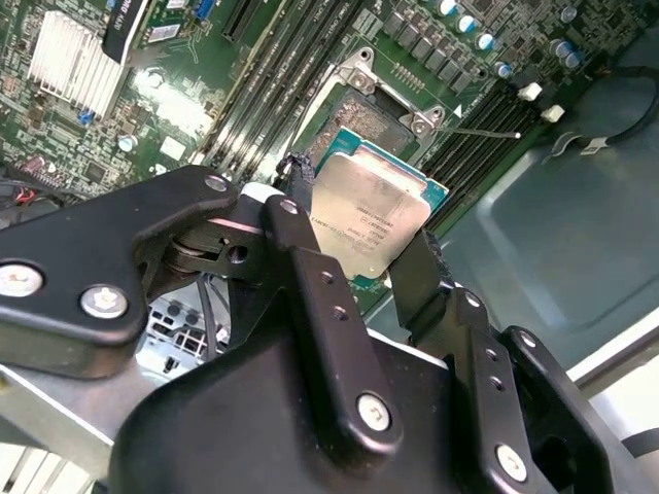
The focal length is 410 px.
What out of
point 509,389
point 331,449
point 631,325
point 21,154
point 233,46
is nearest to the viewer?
point 331,449

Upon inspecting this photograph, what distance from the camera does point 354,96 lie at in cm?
24.4

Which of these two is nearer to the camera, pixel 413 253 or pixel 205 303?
pixel 413 253

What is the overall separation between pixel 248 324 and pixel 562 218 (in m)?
0.186

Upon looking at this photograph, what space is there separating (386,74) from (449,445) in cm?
21.4

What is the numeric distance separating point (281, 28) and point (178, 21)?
57 mm

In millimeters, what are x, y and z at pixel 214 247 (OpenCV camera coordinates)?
(-29, 1, 105)

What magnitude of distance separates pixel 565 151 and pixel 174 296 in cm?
30.7

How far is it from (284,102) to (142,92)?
86 millimetres

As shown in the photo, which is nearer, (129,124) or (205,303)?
(129,124)

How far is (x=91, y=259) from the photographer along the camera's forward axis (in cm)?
6.8

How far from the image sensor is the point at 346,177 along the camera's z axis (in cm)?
14.1

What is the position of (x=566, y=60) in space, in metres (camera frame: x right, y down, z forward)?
(0.135, -0.104, 0.228)

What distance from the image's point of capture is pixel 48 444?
0.201 feet

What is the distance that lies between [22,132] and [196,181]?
0.230 metres

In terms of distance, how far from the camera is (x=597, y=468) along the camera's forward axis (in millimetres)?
84

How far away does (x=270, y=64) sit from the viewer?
234mm

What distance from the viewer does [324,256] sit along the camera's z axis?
0.096m

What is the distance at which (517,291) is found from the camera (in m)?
0.211

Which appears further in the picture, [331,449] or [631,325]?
[631,325]

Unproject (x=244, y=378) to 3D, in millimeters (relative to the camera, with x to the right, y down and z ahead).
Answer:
(-13, 22, 66)

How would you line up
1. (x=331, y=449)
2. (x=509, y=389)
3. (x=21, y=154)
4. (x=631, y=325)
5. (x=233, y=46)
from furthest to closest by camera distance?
(x=21, y=154) > (x=233, y=46) > (x=631, y=325) > (x=509, y=389) > (x=331, y=449)

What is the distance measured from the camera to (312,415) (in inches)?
2.59
